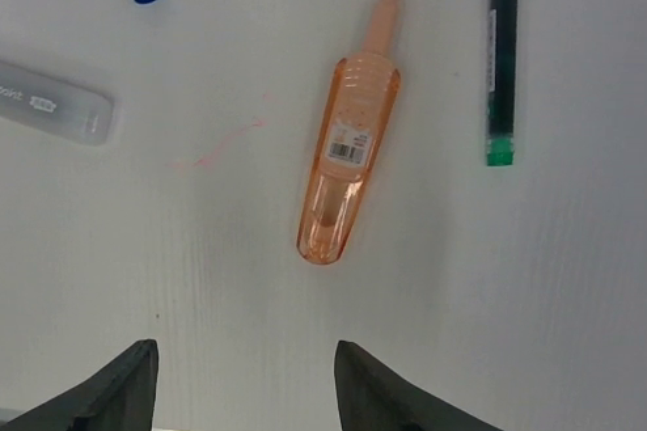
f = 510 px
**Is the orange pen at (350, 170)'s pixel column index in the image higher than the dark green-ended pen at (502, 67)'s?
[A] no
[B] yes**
[A] no

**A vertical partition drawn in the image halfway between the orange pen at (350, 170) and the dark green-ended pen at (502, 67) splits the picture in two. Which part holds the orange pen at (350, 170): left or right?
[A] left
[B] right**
[A] left

